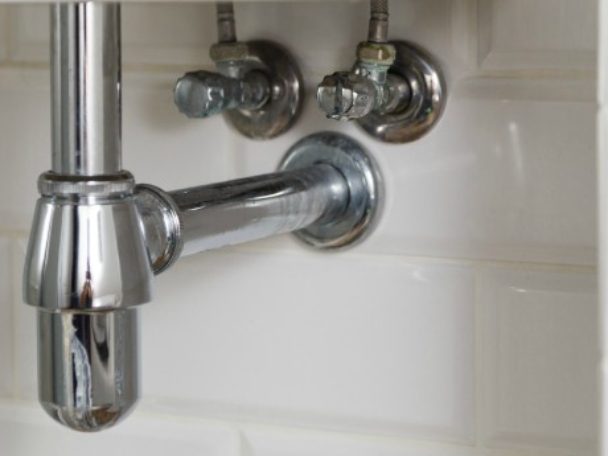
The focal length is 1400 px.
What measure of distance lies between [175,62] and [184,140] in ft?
0.15

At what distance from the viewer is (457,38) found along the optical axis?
2.42 feet

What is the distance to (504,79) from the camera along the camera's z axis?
28.8 inches

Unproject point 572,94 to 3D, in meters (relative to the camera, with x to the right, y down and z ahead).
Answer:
(0.14, -0.07, 0.72)

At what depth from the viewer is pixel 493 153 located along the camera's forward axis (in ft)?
2.44

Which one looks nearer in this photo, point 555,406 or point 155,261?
point 155,261

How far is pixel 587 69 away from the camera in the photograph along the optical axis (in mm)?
712

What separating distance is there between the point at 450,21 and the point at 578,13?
0.07 m

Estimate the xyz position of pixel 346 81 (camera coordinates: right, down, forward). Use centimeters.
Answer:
(2, -7, 67)

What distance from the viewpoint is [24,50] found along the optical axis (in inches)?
34.0

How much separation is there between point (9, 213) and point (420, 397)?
0.29 meters

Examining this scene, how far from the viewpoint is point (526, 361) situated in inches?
29.6

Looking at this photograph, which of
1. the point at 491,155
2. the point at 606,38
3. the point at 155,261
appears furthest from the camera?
the point at 491,155

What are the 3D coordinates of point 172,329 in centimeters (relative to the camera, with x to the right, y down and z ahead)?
(-8, 6, 85)

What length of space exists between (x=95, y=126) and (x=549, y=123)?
253 millimetres

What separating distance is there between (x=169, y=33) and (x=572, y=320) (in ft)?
0.93

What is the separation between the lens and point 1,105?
0.88 m

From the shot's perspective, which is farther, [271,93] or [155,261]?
[271,93]

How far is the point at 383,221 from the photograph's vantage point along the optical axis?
0.78 m

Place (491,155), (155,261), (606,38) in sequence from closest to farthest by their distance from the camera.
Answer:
(606,38), (155,261), (491,155)

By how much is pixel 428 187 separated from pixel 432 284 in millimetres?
54

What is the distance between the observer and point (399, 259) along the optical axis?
2.55ft

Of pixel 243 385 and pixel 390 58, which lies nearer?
pixel 390 58
